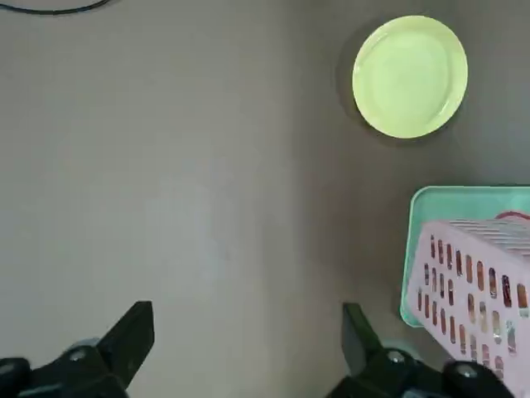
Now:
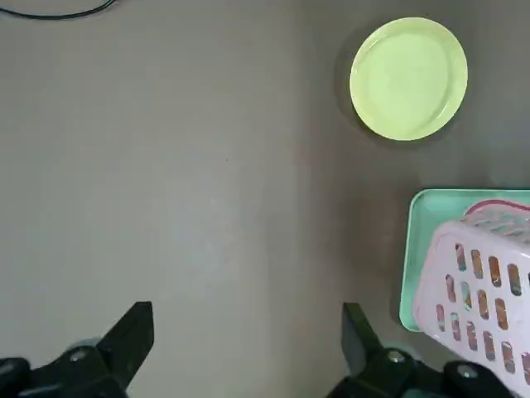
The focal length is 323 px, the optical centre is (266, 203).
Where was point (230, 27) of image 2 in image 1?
[232, 24]
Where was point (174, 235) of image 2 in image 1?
[175, 234]
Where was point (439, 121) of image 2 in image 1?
[440, 119]
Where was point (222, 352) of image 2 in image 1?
[223, 352]
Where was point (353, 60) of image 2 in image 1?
[355, 58]
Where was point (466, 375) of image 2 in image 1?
on the gripper
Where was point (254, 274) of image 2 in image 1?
[256, 273]
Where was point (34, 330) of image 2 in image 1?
[31, 332]
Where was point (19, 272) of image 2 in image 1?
[15, 273]
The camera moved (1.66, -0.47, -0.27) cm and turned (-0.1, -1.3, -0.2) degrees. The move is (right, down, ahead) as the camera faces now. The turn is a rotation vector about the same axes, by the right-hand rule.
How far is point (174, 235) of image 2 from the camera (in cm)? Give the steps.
In image 1: (175, 234)
Lens distortion: small
Without the rotation = (175, 234) rotated by (0.1, 1.3, 0.2) degrees = (183, 233)
Disparity in x = 183 − 174 = 9 px, too small to triangulate
Estimated depth ≈ 57.5 cm
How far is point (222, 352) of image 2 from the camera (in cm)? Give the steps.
In image 1: (223, 352)
Lens distortion: small
Without the rotation = (223, 352) rotated by (0.1, 1.3, 0.2) degrees = (230, 351)
Disparity in x = 230 − 222 = 8 px, too small to triangulate
Estimated depth ≈ 61.6 cm
